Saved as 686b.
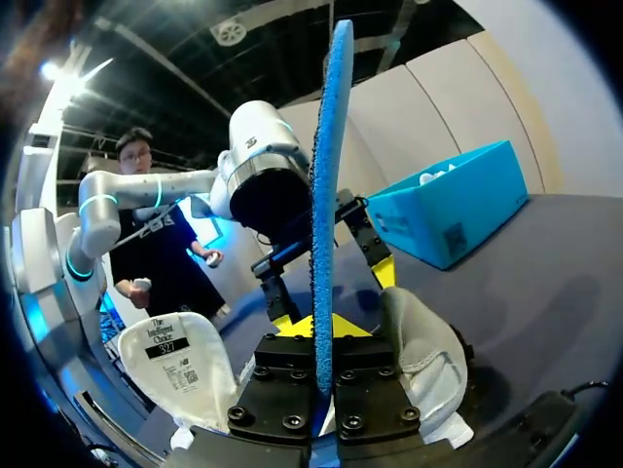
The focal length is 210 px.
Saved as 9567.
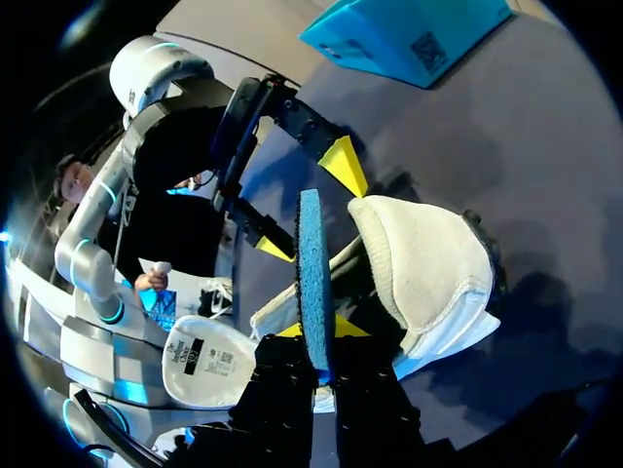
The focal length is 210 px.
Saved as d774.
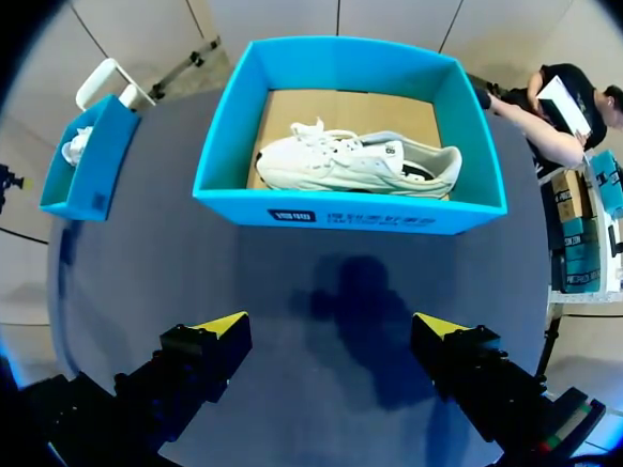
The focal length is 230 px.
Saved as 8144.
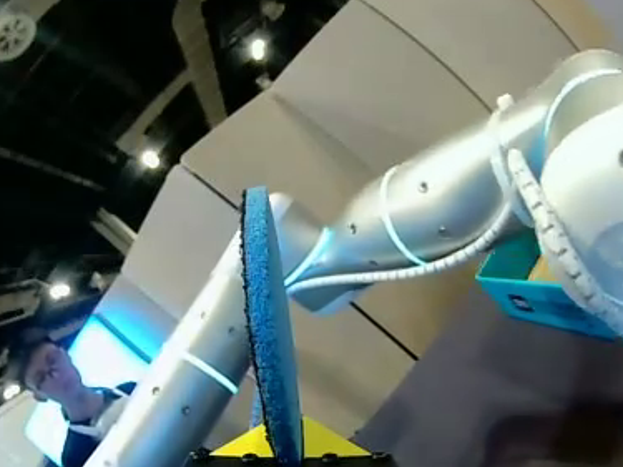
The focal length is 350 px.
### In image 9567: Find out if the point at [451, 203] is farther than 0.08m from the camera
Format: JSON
{"value": true}

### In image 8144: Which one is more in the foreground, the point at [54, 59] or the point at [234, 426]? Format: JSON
{"value": "point at [234, 426]"}

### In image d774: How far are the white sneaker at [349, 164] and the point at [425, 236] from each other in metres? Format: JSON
{"value_m": 0.19}

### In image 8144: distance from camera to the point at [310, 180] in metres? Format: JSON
{"value_m": 1.81}

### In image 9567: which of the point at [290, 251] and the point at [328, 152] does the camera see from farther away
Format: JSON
{"value": "point at [290, 251]"}

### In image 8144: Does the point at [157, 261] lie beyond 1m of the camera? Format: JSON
{"value": true}

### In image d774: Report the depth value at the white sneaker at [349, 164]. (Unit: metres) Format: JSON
{"value_m": 0.25}

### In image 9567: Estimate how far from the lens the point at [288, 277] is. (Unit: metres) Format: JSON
{"value_m": 0.31}

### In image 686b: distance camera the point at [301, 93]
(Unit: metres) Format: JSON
{"value_m": 4.51}

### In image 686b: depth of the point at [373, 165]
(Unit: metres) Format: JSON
{"value_m": 1.75}

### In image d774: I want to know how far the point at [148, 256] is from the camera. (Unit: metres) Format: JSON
{"value_m": 0.37}

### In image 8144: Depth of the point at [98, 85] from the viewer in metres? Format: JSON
{"value_m": 3.74}

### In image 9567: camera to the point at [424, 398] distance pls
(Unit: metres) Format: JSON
{"value_m": 0.12}

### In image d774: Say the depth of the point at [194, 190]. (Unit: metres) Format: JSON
{"value_m": 0.23}

